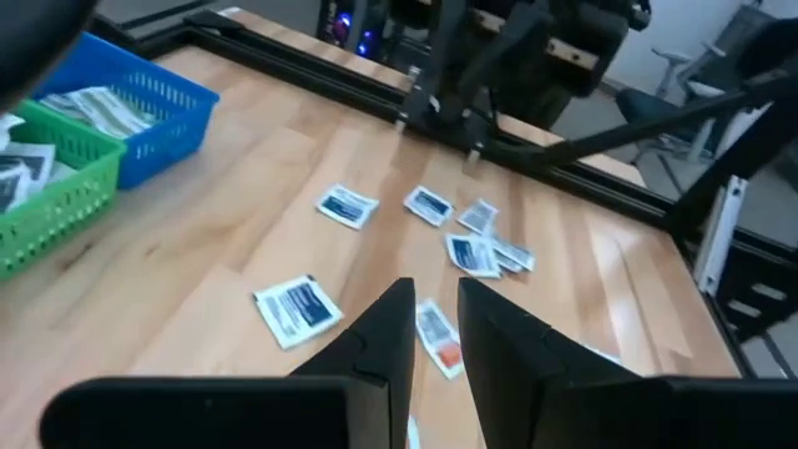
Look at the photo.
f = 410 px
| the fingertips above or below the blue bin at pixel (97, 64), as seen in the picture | below |
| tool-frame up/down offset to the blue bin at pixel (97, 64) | up 0.073 m |
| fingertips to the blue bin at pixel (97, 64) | 0.443 m |
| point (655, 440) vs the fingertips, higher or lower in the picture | lower |
